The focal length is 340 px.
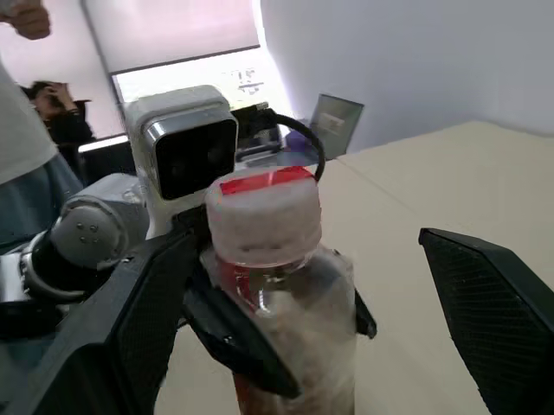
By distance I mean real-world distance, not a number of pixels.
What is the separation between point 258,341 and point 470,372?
0.205 ft

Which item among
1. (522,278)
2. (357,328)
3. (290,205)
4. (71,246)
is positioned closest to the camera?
(522,278)

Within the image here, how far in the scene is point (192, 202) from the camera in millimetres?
173

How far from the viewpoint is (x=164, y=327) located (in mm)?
75

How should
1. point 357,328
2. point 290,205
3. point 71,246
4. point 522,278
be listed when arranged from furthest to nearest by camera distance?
point 71,246, point 357,328, point 290,205, point 522,278

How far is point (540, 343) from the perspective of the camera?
0.060m

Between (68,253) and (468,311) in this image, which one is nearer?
(468,311)

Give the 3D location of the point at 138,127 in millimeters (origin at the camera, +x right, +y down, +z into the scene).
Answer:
(-57, -34, 141)

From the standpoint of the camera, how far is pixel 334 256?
0.129 m

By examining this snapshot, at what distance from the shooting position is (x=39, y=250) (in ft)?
0.814

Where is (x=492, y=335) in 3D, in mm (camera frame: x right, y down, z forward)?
(46, 27, 70)

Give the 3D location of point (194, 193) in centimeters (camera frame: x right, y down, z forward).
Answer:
(-4.0, -0.7, 16.9)

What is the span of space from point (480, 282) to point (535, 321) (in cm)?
1.4

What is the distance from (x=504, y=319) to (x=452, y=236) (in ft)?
0.087

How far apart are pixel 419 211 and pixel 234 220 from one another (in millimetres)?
450

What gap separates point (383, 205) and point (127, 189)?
1.307 feet

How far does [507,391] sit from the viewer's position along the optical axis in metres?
0.066

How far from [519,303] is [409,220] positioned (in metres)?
0.442

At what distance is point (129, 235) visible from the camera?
24.3 cm

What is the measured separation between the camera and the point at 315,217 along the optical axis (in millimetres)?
113

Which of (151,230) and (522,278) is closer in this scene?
(522,278)

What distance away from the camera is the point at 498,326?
0.069 m
